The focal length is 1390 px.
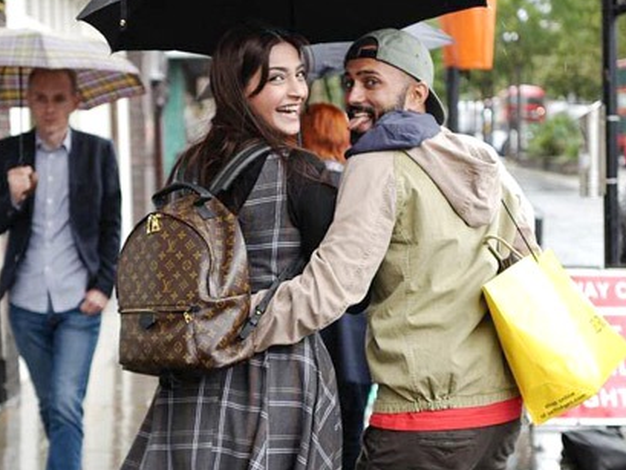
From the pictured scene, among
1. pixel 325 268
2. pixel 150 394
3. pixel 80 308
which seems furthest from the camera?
pixel 150 394

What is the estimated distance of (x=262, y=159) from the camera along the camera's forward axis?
3.24 metres

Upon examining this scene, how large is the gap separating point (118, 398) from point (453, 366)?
593 centimetres

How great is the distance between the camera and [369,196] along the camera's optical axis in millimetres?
3148

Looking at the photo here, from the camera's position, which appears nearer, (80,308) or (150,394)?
(80,308)

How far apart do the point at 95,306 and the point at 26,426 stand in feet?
8.18

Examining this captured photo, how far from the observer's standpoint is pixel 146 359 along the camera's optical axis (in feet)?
10.3

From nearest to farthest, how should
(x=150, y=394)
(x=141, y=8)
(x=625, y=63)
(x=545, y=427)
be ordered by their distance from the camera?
(x=141, y=8) < (x=545, y=427) < (x=150, y=394) < (x=625, y=63)

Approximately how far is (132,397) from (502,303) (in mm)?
5994

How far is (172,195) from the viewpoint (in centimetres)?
330

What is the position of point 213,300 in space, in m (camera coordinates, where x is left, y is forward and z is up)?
(0.22, 3.06, -0.14)

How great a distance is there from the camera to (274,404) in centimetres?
317

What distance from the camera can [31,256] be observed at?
5.68 m

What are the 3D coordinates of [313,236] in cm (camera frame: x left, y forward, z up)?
(0, 324, 0)

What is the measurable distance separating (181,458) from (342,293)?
1.78 feet

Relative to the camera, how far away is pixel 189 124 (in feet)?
79.0

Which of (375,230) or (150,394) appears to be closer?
(375,230)

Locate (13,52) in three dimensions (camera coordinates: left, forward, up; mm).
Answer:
(1200, 5630, 729)

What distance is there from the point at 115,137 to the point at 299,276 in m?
12.5

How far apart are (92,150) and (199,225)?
2.72 m

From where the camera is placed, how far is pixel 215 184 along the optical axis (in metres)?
3.22

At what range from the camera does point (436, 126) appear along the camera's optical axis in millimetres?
3290
